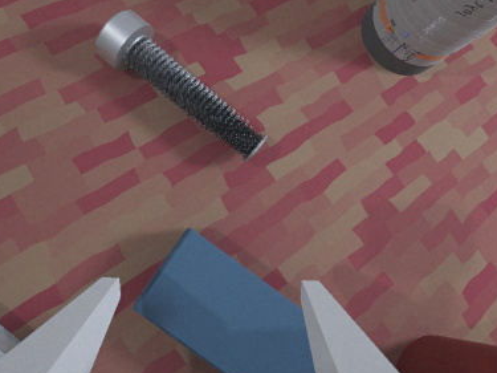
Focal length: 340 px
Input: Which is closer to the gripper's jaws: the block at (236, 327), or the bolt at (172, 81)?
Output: The block
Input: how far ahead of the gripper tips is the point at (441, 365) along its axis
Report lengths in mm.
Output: 19 millimetres
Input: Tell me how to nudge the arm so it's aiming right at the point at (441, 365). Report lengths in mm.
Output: Right: 110 millimetres and down: 57 millimetres
